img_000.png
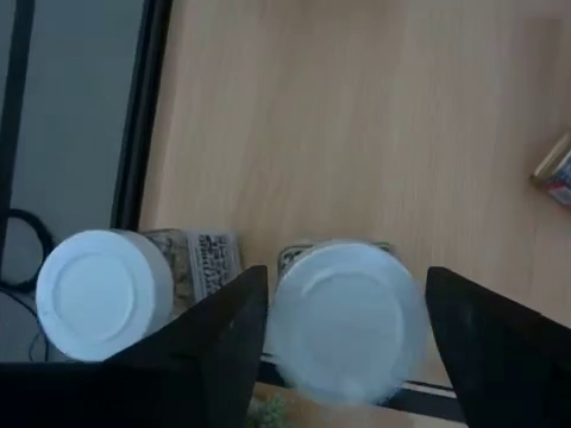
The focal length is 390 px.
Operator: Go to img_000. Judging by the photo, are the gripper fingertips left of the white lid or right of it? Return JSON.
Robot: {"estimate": "right"}
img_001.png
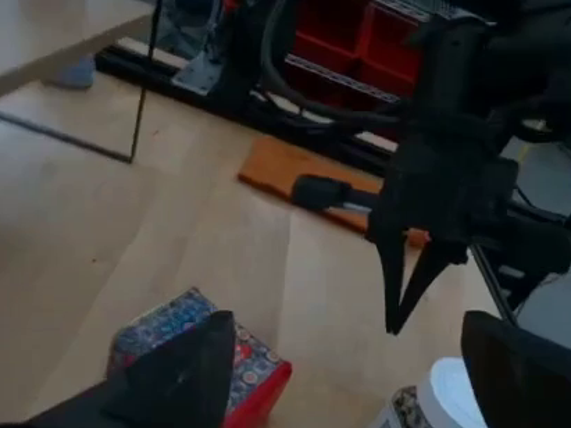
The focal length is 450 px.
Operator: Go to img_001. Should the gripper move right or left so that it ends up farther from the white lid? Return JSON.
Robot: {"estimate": "left"}
